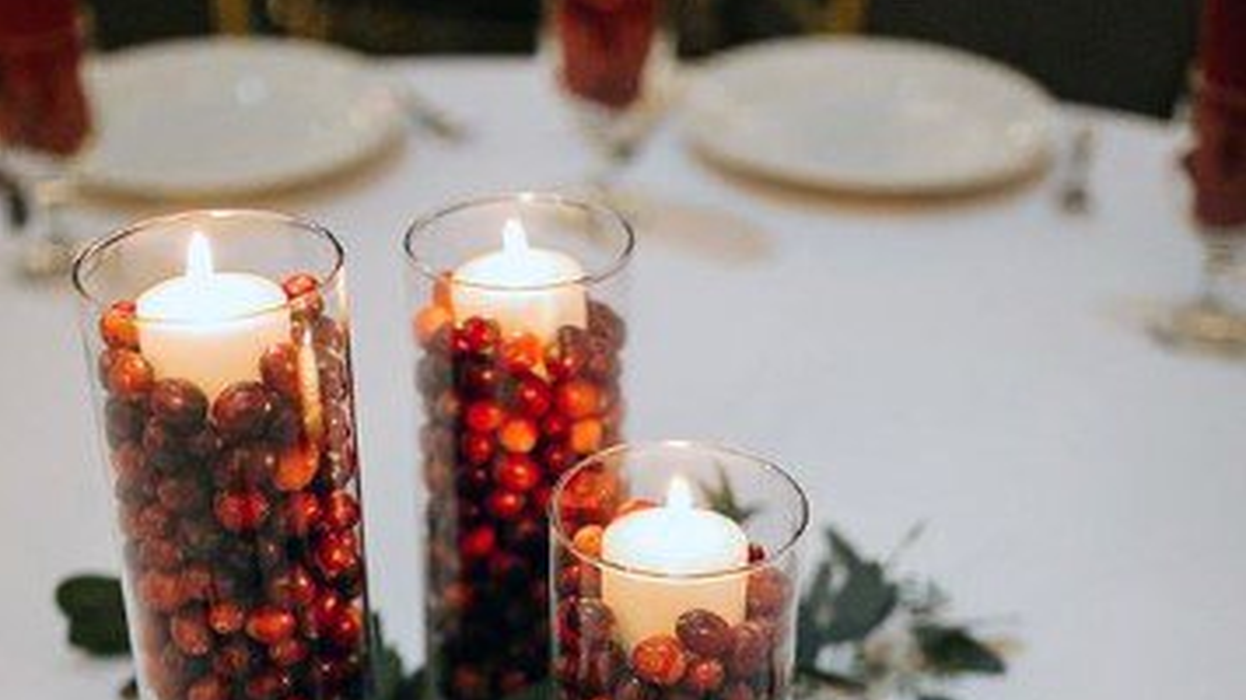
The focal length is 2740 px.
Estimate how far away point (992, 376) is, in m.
1.561
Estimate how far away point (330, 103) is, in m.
1.831
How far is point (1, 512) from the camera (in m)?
1.441
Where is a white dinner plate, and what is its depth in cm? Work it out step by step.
Position in the image: (869, 117)
Endpoints: (687, 103), (1051, 127)
Size in pixels = √((1051 - 687)² + (127 - 103)²) = 365 px
Physical size ≈ 24.4 cm
Depth = focal length · physical size / size in pixels = 2740 · 24.4 / 365 = 183.2 cm
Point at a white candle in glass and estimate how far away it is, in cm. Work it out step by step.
Position in the image: (211, 323)
Endpoints: (141, 337), (285, 306)
Size in pixels = √((285 - 141)² + (337 - 306)²) = 147 px
Physical size ≈ 5.6 cm
Depth = focal length · physical size / size in pixels = 2740 · 5.6 / 147 = 104.4 cm
